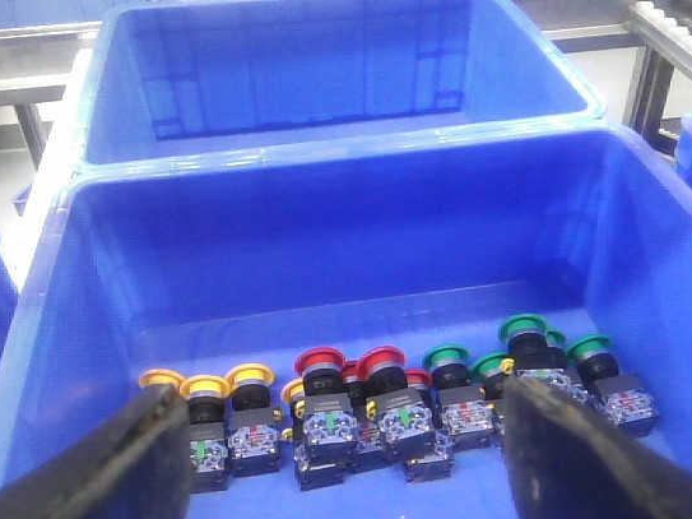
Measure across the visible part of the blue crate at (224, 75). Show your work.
True size ≈ 42.9 cm
Edge pixels: (84, 90), (564, 58)
Size in the image = sqrt((564 - 84)^2 + (90 - 58)^2) = 481 px
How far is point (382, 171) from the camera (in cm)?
47.2
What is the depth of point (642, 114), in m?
1.191
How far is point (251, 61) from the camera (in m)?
0.728
